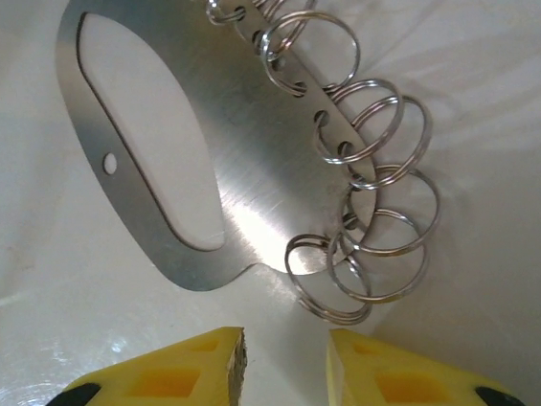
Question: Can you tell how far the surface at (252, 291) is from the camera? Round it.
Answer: 4 in.

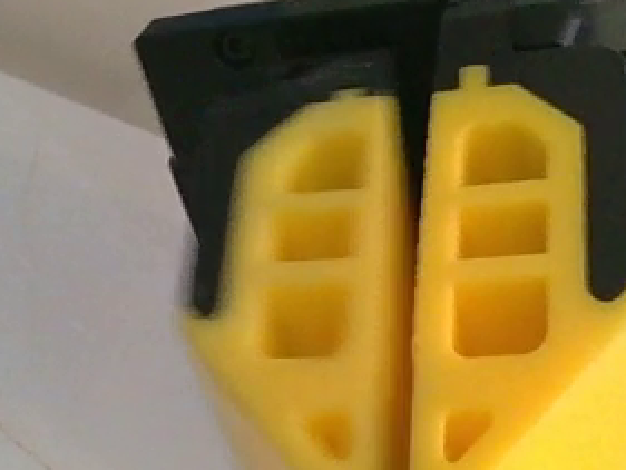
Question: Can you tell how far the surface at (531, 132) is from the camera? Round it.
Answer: 4 in.

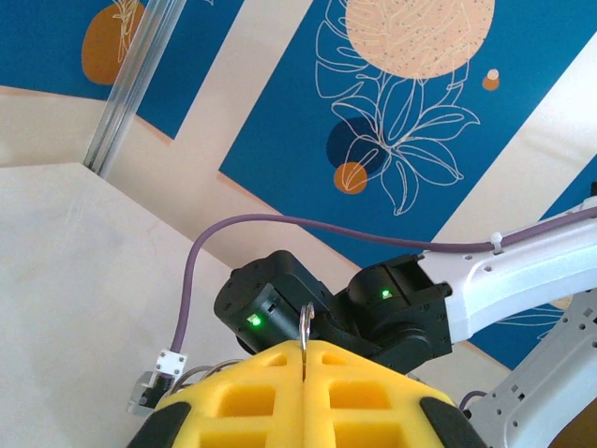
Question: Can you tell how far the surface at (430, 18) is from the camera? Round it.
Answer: 24 in.

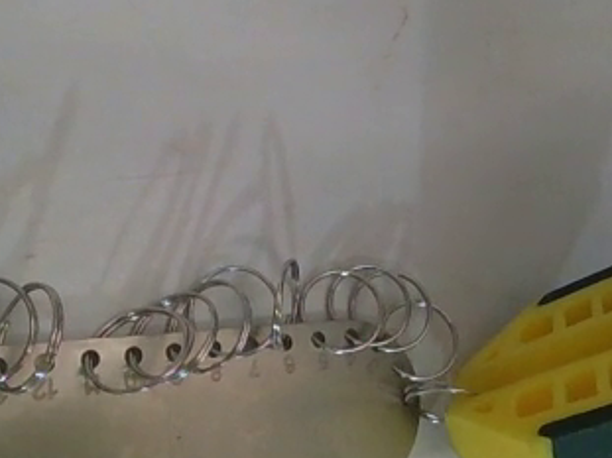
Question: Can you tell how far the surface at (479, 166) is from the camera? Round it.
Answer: 10 in.

